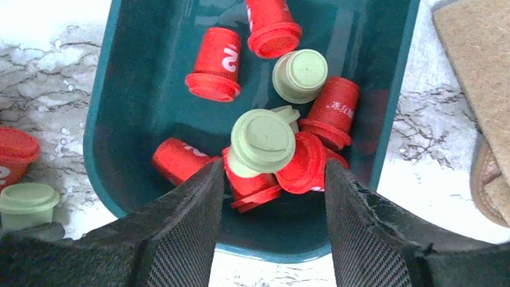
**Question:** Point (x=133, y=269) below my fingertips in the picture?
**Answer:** Yes.

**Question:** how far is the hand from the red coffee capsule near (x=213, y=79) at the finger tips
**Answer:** 3.6 inches.

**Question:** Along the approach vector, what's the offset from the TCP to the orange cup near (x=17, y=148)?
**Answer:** 2.2 inches.

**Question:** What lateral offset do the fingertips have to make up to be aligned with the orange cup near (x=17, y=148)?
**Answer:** Left by 6.7 inches.

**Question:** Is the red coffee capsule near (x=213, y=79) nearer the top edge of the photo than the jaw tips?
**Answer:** Yes.

